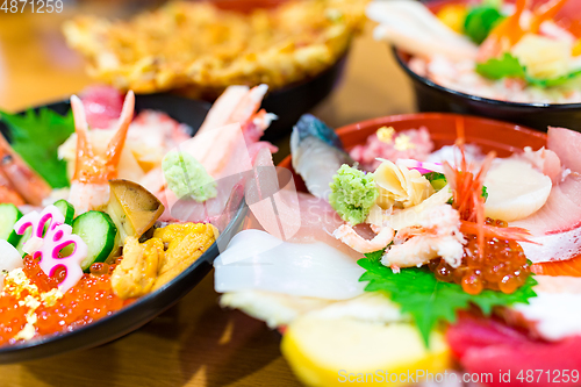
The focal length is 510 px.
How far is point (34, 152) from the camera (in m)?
0.319
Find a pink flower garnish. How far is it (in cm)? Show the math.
Pixel: (54, 244)
Opposite edges: (31, 212), (78, 280)
Size in the image = √((78 − 31)² + (280 − 212)²) = 83 px
True size ≈ 3.7 cm
Distance from the camera = focal length × true size / size in the image = 510 × 3.7 / 83 = 22.7 cm
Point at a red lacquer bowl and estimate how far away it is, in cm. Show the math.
Pixel: (442, 134)
Opposite edges: (279, 164), (544, 134)
Size in the image = √((544 − 279)² + (164 − 134)²) = 267 px
True size ≈ 14.8 cm
Distance from the camera = focal length × true size / size in the image = 510 × 14.8 / 267 = 28.3 cm
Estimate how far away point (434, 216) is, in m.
0.205
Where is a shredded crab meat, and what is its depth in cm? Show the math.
Pixel: (429, 241)
Opposite edges: (381, 262), (460, 223)
Size in the image = √((460 − 381)² + (262 − 223)²) = 88 px
True size ≈ 3.6 cm
Distance from the camera = focal length × true size / size in the image = 510 × 3.6 / 88 = 20.9 cm
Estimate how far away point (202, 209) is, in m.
0.246
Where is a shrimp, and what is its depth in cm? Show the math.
Pixel: (93, 163)
Opposite edges: (83, 212), (129, 91)
Size in the image = √((129 − 83)² + (212 − 91)²) = 129 px
True size ≈ 6.7 cm
Distance from the camera = focal length × true size / size in the image = 510 × 6.7 / 129 = 26.5 cm
